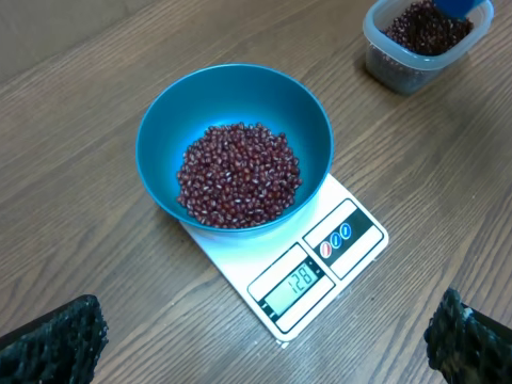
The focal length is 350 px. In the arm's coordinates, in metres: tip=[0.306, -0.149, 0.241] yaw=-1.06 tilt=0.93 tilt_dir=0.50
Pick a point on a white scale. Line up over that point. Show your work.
White scale: at (289, 265)
Going straight down, the gripper lands at: (266, 352)
Error right in the image ≈ 0.021 m
Error up in the image ≈ 0.076 m
Image right, in the arm's axes = (cos(yaw), sin(yaw)) = (cos(-1.06), sin(-1.06)) = (0.489, -0.872)
Image up, in the arm's axes = (-sin(yaw), cos(yaw)) = (0.872, 0.489)
Move = error right × image right + error up × image up = 0.021 × (0.489, -0.872) + 0.076 × (0.872, 0.489) = (0.077, 0.019) m
Goal = tip + move = (0.306, -0.149) + (0.077, 0.019) = (0.383, -0.130) m
Length of the move = √(0.077² + 0.019²) = 0.079 m
Lined up to begin with (within 0.02 m)? 0.079 ≥ 0.02, so no
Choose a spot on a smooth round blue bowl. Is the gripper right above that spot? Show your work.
Smooth round blue bowl: at (227, 94)
Going straight down, the gripper lands at: (266, 352)
Error right in the image ≈ -0.045 m
Error up in the image ≈ 0.237 m
Image right, in the arm's axes = (cos(yaw), sin(yaw)) = (cos(-1.06), sin(-1.06)) = (0.489, -0.872)
Image up, in the arm's axes = (-sin(yaw), cos(yaw)) = (0.872, 0.489)
Move = error right × image right + error up × image up = -0.045 × (0.489, -0.872) + 0.237 × (0.872, 0.489) = (0.185, 0.155) m
Goal = tip + move = (0.306, -0.149) + (0.185, 0.155) = (0.491, 0.006) m
Length of the move = √(0.185² + 0.155²) = 0.241 m
Lined up (within 0.02 m)? 0.241 ≥ 0.02, so no
